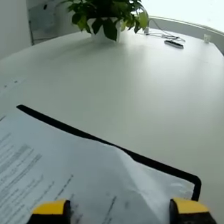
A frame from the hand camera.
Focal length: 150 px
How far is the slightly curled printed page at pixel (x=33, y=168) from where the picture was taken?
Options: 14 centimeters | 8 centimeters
14 centimeters
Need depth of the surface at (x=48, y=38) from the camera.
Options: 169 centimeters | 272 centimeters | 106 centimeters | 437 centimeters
272 centimeters
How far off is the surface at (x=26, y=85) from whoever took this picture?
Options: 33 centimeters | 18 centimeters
33 centimeters
